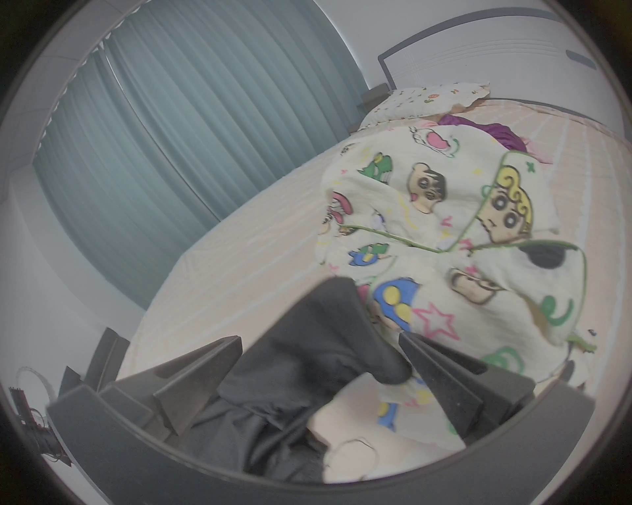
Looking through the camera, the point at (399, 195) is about 14.2 cm away.
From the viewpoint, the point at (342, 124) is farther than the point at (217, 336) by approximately 100.5 cm.
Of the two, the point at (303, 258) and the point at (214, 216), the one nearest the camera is the point at (303, 258).
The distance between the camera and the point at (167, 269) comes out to 137.1 cm.
